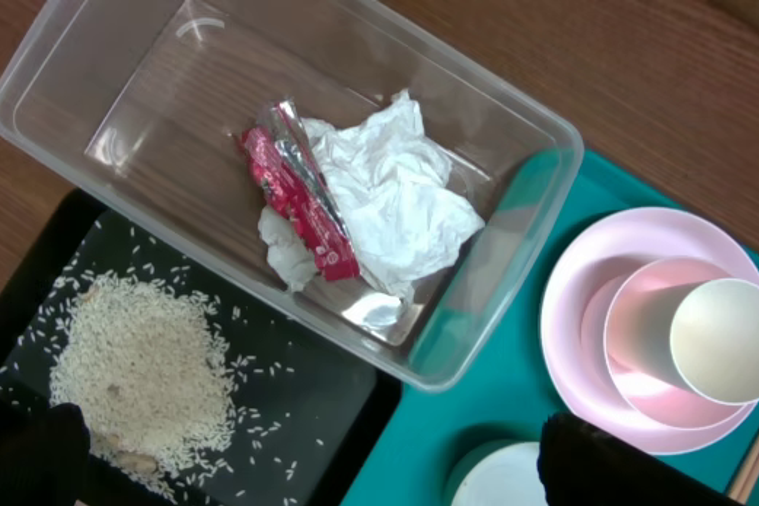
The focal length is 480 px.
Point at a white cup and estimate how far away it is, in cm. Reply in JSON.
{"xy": [698, 334], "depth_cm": 28.5}
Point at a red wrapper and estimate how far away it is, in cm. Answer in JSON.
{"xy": [283, 168], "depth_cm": 32.4}
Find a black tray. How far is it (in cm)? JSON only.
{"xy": [338, 398], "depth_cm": 36.4}
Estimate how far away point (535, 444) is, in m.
0.357
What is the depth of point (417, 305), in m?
0.365
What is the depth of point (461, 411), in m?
0.368
